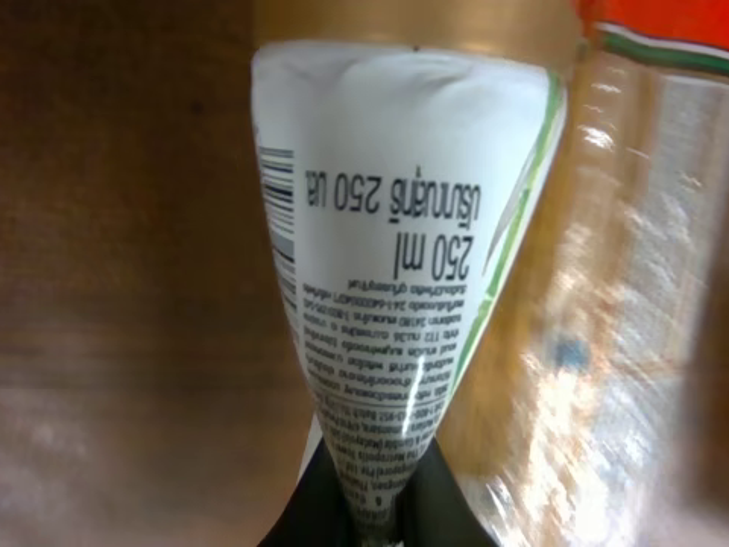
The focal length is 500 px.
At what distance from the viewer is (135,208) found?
160 mm

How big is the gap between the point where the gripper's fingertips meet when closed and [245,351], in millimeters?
88

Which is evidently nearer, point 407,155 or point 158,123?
point 407,155

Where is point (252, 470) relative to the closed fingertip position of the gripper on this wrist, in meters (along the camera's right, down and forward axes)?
(-0.043, 0.038, 0.086)

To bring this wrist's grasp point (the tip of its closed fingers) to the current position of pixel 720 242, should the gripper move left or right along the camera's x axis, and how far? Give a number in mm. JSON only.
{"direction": "right", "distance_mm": 125}

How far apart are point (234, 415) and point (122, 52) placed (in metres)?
0.12

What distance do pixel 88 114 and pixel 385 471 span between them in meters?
0.14

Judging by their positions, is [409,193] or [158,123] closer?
[409,193]

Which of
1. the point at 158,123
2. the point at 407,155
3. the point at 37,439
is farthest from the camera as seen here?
the point at 37,439

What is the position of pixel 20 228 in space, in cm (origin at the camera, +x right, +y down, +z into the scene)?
(-10.9, -1.4, 16.0)

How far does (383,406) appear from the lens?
0.07 meters

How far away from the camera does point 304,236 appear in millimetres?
70

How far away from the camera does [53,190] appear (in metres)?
0.16

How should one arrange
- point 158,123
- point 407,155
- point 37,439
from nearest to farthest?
point 407,155 < point 158,123 < point 37,439

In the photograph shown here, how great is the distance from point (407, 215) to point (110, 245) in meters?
0.13

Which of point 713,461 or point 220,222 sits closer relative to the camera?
point 220,222

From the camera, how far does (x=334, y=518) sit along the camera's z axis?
0.207 feet

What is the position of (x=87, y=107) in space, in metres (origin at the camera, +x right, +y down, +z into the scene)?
(-0.084, -0.051, 0.153)

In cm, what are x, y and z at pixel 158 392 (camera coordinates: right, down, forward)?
(-7.1, 4.1, 17.3)

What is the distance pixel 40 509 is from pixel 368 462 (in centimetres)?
17.0

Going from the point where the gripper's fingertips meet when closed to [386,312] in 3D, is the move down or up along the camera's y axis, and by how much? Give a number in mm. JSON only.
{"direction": "up", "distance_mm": 29}

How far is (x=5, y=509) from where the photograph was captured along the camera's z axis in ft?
0.59

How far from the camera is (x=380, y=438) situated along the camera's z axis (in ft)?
0.24

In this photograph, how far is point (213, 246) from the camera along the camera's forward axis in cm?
16.3

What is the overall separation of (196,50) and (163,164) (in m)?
0.04

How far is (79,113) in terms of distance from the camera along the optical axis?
0.15 m

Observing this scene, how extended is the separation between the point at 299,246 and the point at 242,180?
0.10m
